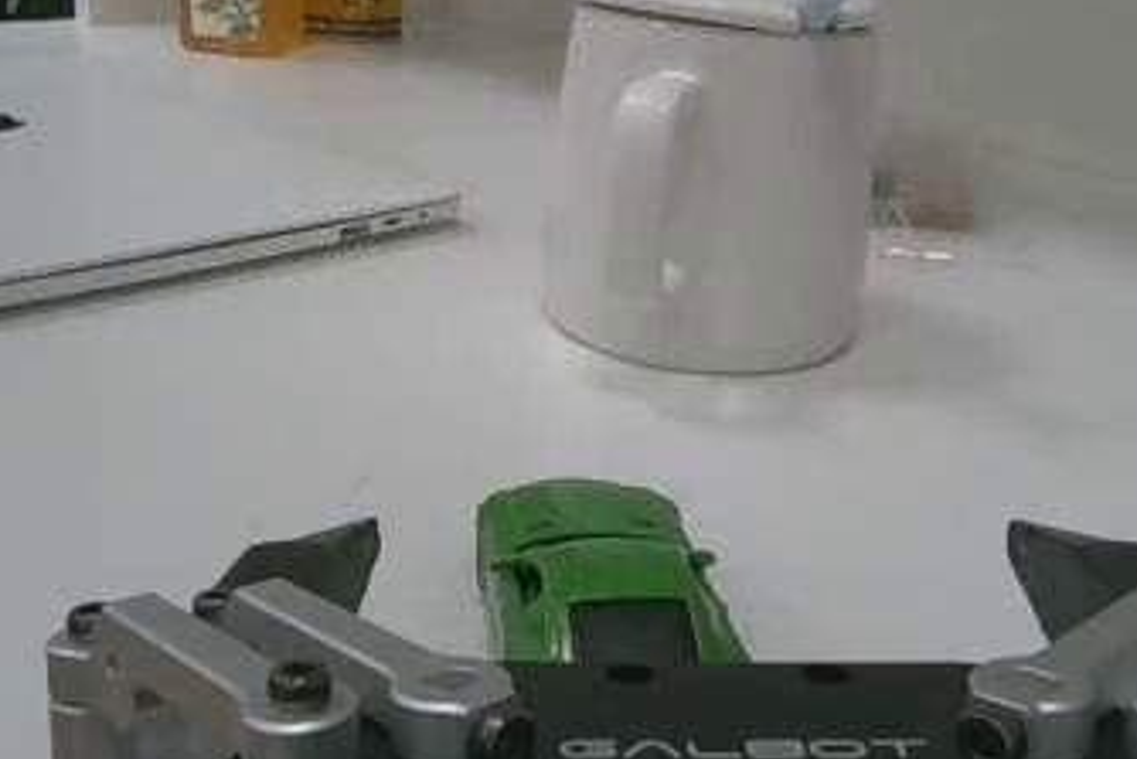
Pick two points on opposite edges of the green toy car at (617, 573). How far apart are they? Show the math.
Real span ≈ 3.5 cm
Opposite edges: (481, 573), (702, 573)
Apparent span = 702 - 481 = 221 px
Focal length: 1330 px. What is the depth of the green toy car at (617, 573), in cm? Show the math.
Distance = focal length · real span / apparent span = 1330 · 3.5 / 221 = 21.1 cm
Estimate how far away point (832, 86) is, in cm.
33.1
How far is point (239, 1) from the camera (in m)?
0.700
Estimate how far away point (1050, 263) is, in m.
0.466
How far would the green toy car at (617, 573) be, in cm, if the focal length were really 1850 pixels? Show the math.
Distance = focal length · real span / apparent span = 1850 · 3.5 / 221 = 29.3 cm
